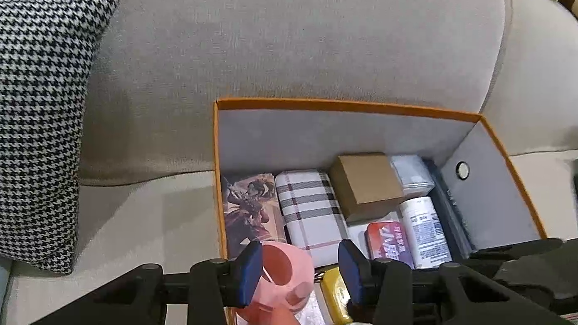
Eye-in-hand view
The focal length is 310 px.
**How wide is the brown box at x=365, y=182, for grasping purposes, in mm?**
About 67 millimeters

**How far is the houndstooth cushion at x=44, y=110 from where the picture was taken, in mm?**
About 154 millimeters

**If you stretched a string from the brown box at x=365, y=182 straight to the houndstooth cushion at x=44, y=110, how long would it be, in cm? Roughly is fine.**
About 28 centimeters

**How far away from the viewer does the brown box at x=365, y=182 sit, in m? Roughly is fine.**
About 0.30 meters

